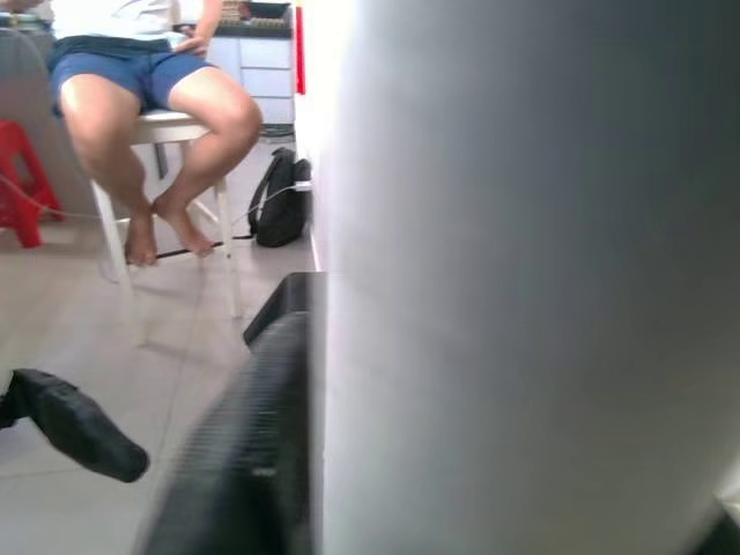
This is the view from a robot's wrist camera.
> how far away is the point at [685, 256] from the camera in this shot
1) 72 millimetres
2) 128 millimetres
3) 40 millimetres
1) 72 millimetres
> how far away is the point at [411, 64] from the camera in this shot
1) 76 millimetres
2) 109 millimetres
1) 76 millimetres
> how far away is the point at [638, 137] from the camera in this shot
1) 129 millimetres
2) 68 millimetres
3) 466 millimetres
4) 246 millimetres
2) 68 millimetres
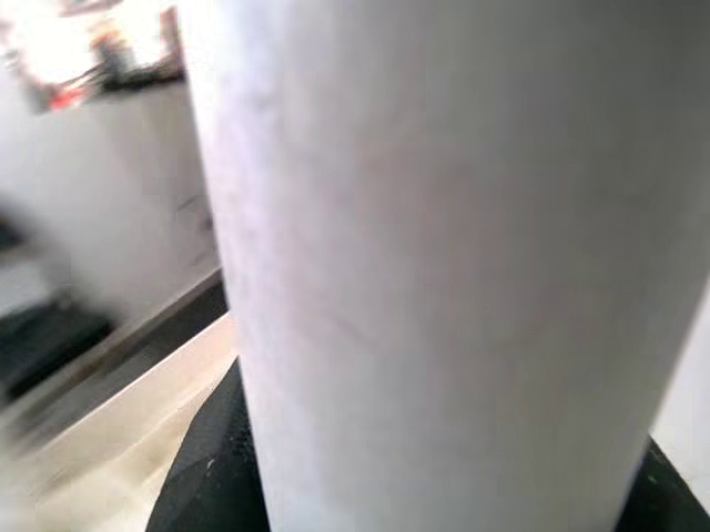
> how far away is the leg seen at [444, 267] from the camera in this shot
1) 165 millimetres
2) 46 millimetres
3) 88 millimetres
2) 46 millimetres
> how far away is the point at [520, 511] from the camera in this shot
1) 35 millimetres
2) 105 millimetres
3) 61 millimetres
3) 61 millimetres
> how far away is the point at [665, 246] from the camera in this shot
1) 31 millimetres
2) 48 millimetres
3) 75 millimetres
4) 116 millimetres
2) 48 millimetres
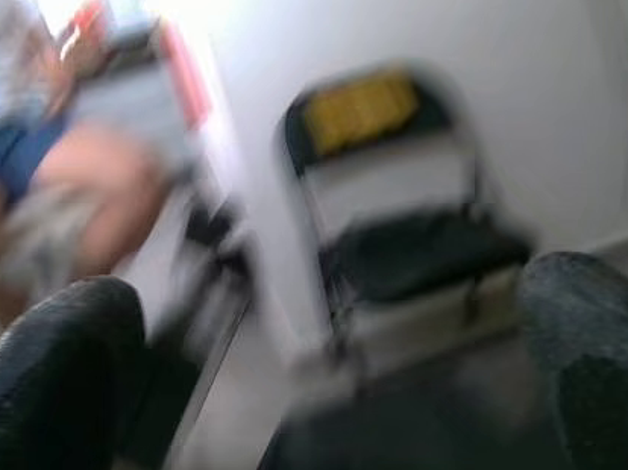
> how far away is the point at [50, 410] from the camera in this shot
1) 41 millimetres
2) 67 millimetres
2) 67 millimetres
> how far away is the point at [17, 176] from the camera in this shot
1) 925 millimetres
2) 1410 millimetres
1) 925 millimetres
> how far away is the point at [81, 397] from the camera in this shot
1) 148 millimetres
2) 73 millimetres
2) 73 millimetres
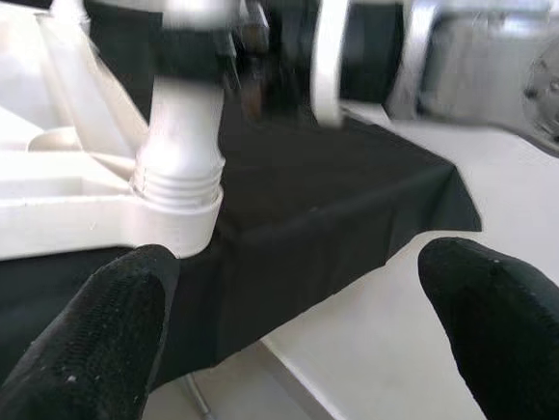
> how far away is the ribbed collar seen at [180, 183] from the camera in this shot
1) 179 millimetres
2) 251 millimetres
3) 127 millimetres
2) 251 millimetres
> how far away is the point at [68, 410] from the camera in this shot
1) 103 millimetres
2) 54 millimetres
2) 54 millimetres
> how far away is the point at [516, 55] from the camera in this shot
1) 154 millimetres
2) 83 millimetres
1) 154 millimetres
